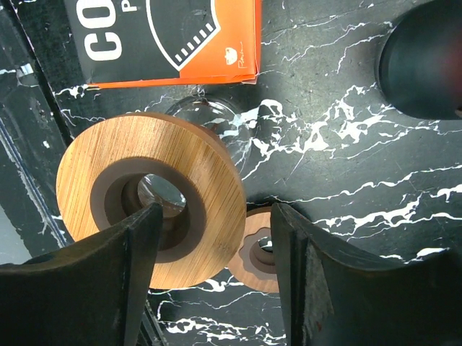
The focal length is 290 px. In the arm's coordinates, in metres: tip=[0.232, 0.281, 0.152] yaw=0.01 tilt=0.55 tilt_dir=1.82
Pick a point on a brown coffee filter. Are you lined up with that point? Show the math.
Brown coffee filter: at (105, 163)
Spot straight below the gripper: (216, 207)
Offset right in the image ≈ -0.052 m
Offset up in the image ≈ 0.025 m
Image right, in the arm's axes = (cos(yaw), sin(yaw)) = (cos(0.01), sin(0.01)) = (1.000, 0.010)
Image up, in the arm's axes = (-sin(yaw), cos(yaw)) = (-0.010, 1.000)
Move = offset right × image right + offset up × image up = -0.052 × (1.000, 0.010) + 0.025 × (-0.010, 1.000) = (-0.052, 0.024) m
Goal = tip + move = (0.232, 0.281) + (-0.052, 0.024) = (0.180, 0.305) m
Distance to move = √((-0.052)² + 0.024²) = 0.057 m
Lined up (within 0.02 m)? 0.057 ≥ 0.02, so no
